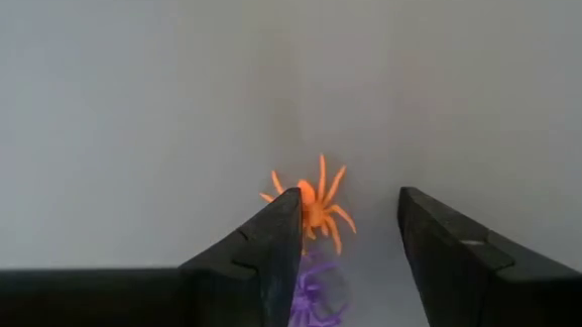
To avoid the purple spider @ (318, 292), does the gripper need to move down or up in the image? up
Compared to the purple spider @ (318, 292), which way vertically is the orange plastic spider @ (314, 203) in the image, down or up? up
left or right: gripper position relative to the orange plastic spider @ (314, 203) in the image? right
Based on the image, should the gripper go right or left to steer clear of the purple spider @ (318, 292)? right
